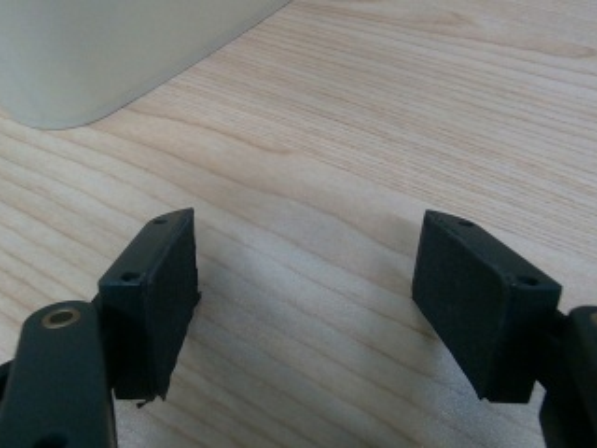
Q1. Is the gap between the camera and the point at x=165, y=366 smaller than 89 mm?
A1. yes

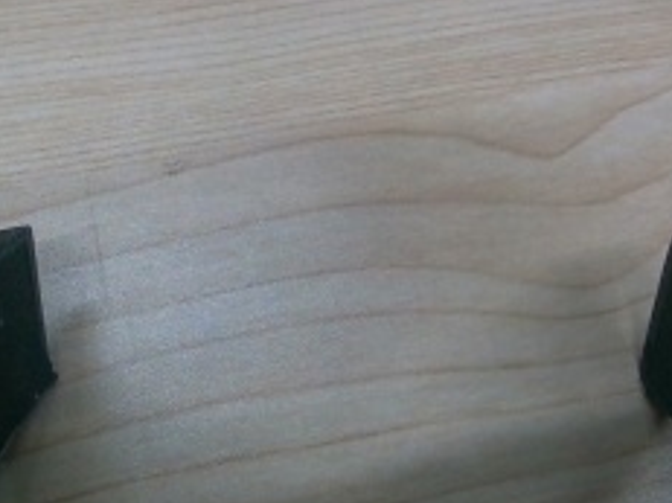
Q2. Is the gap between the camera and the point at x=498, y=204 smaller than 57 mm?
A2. no

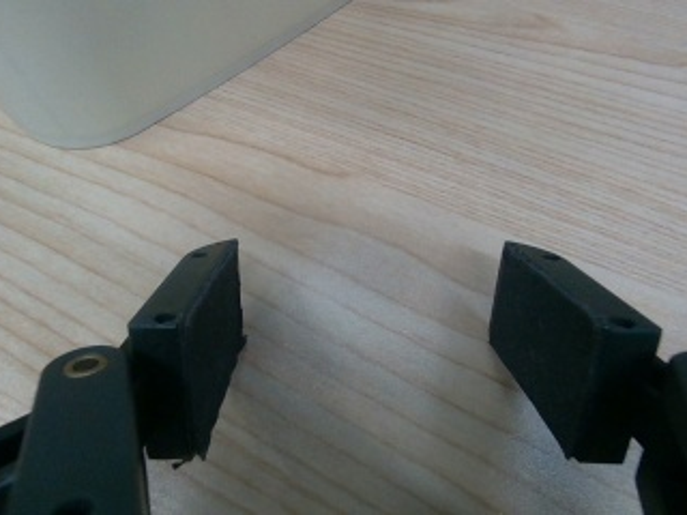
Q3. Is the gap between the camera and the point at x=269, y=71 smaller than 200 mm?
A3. yes

